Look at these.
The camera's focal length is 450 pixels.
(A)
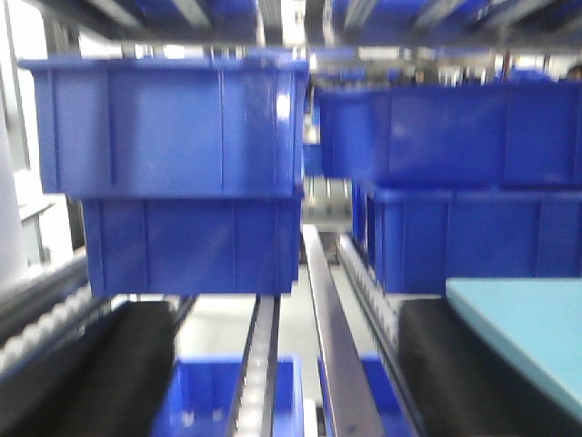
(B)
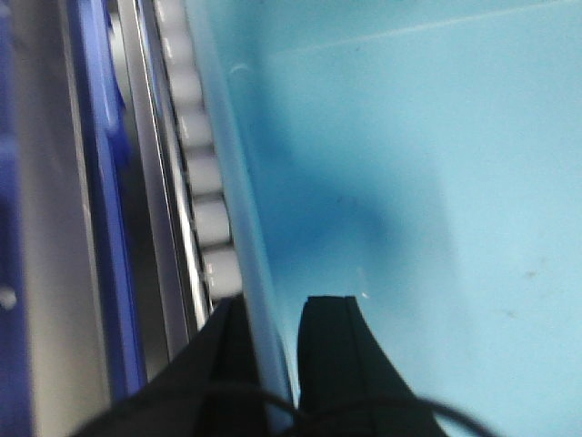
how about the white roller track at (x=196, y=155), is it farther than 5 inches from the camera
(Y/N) Y
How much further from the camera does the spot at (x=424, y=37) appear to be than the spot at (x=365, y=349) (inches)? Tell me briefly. 4.5 inches.
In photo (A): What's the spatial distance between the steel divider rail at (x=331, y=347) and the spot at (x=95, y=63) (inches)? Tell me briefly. Straight line: 17.9 inches.
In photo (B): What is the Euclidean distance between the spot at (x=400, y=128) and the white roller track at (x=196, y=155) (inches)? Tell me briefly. About 4.5 inches apart.
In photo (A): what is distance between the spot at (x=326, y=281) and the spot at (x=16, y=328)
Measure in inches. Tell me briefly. Somewhere around 18.9 inches.
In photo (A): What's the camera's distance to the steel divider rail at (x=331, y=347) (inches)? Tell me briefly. That's 22.6 inches.
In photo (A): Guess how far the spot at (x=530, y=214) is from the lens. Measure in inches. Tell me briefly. The depth is 26.8 inches.
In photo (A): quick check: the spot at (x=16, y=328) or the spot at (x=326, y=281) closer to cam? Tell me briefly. The spot at (x=16, y=328) is closer to the camera.
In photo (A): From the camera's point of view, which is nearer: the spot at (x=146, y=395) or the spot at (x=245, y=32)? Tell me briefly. The spot at (x=146, y=395), I think.
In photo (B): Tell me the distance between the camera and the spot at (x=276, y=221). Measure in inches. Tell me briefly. It's 8.6 inches away.
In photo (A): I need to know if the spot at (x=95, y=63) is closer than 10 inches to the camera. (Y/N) N
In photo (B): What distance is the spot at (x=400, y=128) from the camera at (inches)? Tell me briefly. Roughly 7.8 inches.
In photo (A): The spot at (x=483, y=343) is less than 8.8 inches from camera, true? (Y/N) Y
